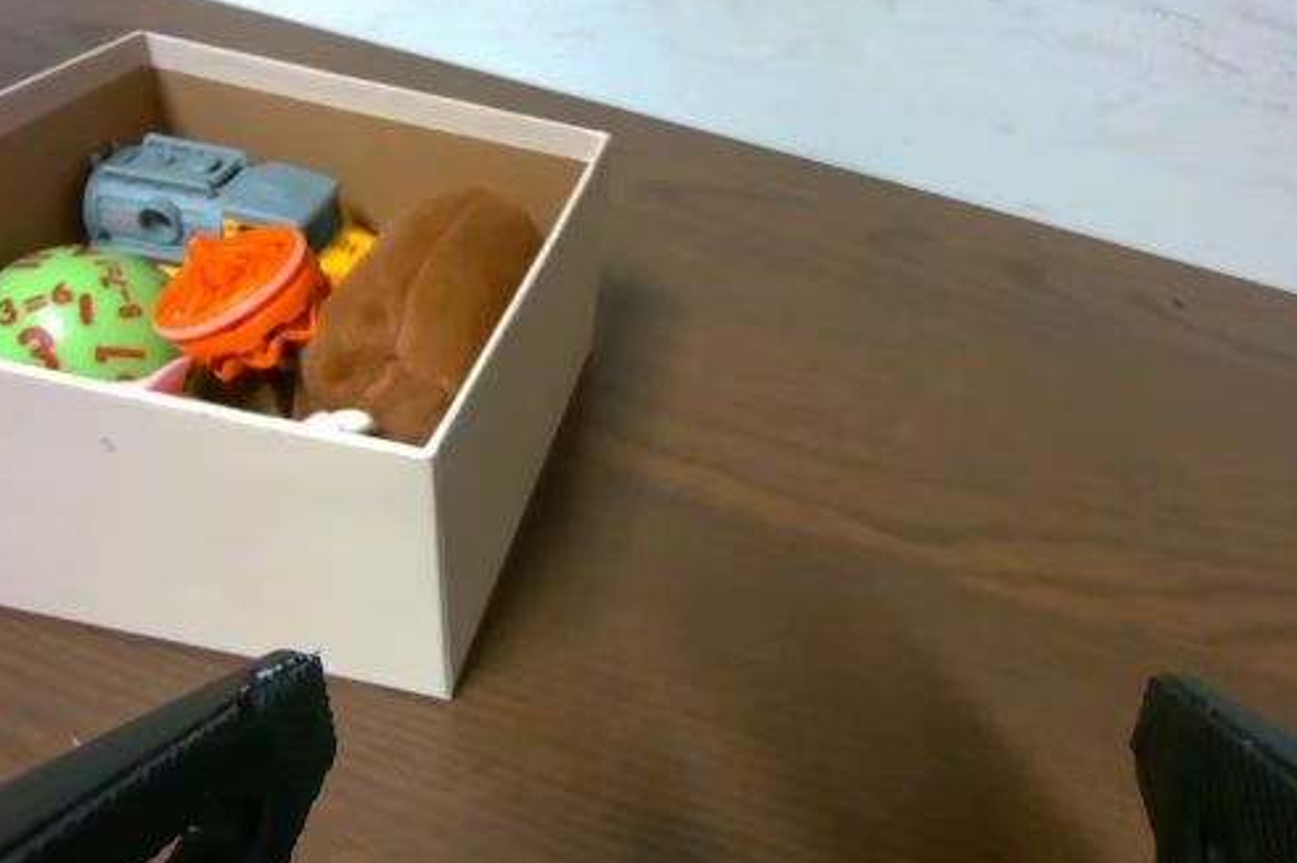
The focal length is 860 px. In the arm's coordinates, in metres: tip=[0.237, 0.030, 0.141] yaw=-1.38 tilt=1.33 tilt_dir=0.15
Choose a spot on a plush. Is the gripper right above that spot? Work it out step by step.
Plush: at (411, 313)
Where the gripper would land: below the picture
Gap right in the picture ≈ -0.090 m
Gap up in the picture ≈ 0.177 m
Picture right, in the arm's axes = (cos(yaw), sin(yaw)) = (cos(-1.38), sin(-1.38)) = (0.190, -0.982)
Picture up, in the arm's axes = (-sin(yaw), cos(yaw)) = (0.982, 0.190)
Move = gap right · picture right + gap up · picture up = -0.090 · (0.190, -0.982) + 0.177 · (0.982, 0.190) = (0.157, 0.122) m
New position = tip + move = (0.237, 0.030) + (0.157, 0.122) = (0.394, 0.152) m
Length of the move = √(0.157² + 0.122²) = 0.199 m
Lined up (within 0.02 m)? 0.199 ≥ 0.02, so no
